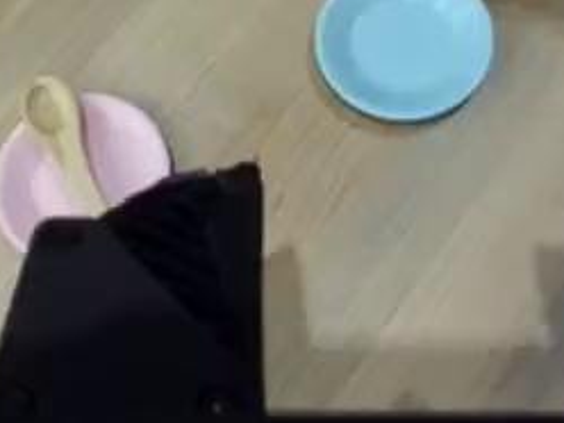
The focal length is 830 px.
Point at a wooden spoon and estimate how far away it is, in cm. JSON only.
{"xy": [51, 103], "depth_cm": 37.1}
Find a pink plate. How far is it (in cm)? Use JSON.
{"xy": [121, 135], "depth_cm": 37.2}
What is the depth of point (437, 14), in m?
0.38
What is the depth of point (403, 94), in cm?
36.9
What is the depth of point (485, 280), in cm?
34.3
